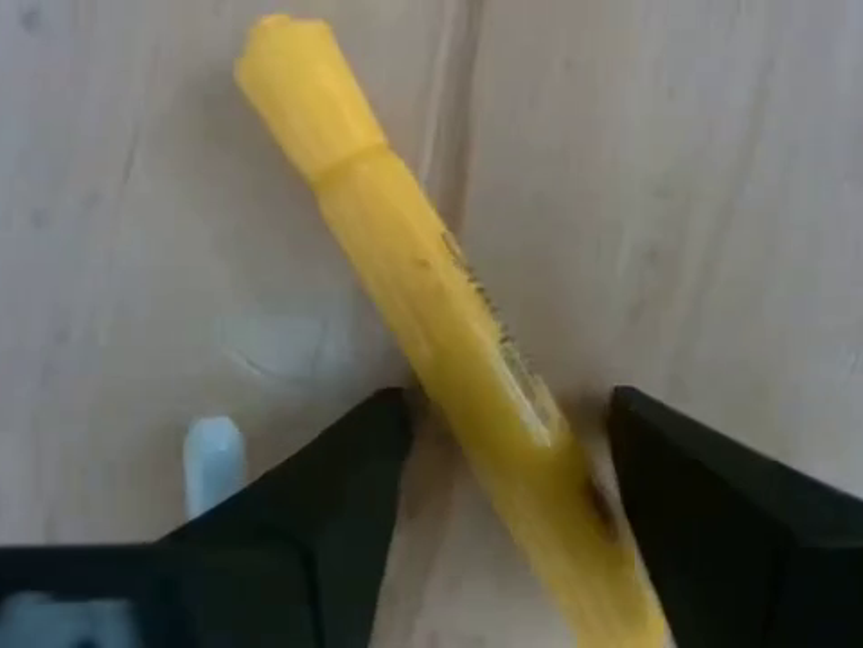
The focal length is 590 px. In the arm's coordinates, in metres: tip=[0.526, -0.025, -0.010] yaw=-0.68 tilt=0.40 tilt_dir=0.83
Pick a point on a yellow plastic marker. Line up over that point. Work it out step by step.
Yellow plastic marker: pixel (409, 308)
Where the gripper would land: (515, 420)
Gap right in the image ~ -0.018 m
Gap up in the image ~ 0.019 m
Image right, in the arm's axes = (cos(yaw), sin(yaw)) = (cos(-0.68), sin(-0.68)) = (0.778, -0.629)
Image up, in the arm's axes = (-sin(yaw), cos(yaw)) = (0.629, 0.778)
Move = gap right * image right + gap up * image up = -0.018 * (0.778, -0.629) + 0.019 * (0.629, 0.778) = (-0.002, 0.026) m
Goal = tip + move = (0.526, -0.025) + (-0.002, 0.026) = (0.524, 0.001) m
Length of the move = sqrt((-0.002)**2 + 0.026**2) = 0.026 m
Lined up to begin with (within 0.02 m)? 0.026 >= 0.02, so no
